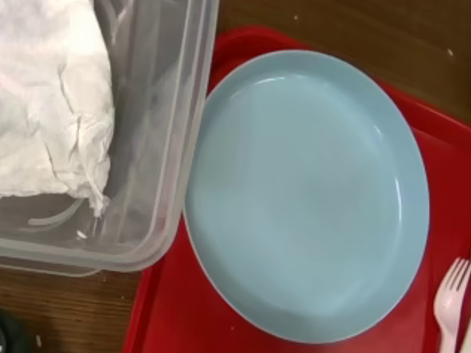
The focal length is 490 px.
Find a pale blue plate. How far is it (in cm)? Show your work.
Location: (306, 195)
Edges: (282, 337), (337, 59)
Apparent size = sqrt((337 - 282)**2 + (337 - 59)**2) = 283 px
Physical size ~ 18.4 cm
Depth = focal length * physical size / apparent size = 490 * 18.4 / 283 = 31.9 cm
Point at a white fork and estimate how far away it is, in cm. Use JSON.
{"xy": [449, 300], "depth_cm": 35.3}
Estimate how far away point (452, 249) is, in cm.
36.6
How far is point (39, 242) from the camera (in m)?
0.255
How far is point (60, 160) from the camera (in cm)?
24.3
